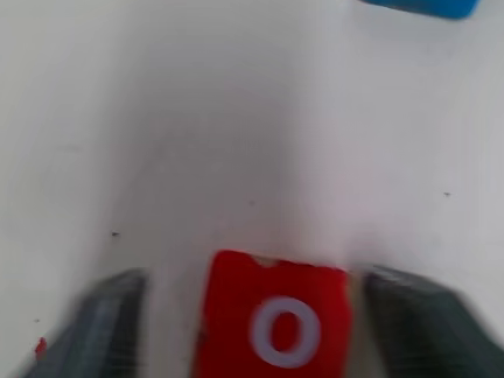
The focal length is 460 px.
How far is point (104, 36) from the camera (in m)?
0.129
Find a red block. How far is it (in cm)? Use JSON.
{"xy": [274, 335], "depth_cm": 9.7}
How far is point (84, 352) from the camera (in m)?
0.071
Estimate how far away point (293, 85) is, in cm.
11.9
